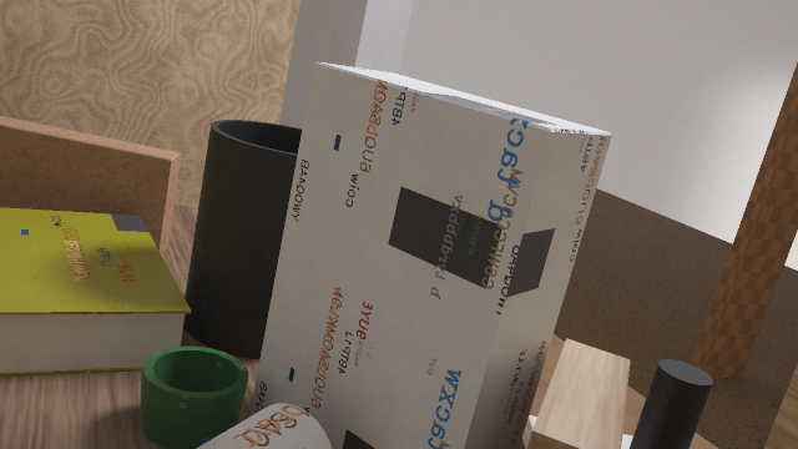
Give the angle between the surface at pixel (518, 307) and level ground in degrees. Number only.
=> 90
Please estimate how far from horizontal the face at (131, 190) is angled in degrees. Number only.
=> 90
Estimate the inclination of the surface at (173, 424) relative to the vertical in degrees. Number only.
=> 5
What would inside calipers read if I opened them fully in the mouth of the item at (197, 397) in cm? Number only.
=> 3
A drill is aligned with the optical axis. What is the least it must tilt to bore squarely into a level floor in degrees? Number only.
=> 75
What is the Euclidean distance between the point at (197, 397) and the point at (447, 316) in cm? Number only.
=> 9
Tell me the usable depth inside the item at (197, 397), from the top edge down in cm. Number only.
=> 2
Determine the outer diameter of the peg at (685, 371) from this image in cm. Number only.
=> 2
